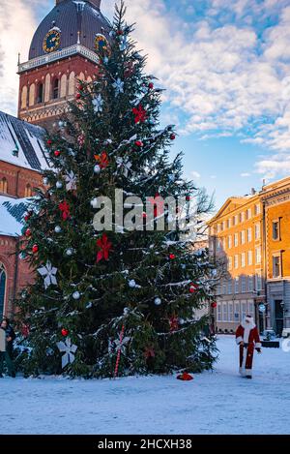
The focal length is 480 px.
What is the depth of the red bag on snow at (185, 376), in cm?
1128.1
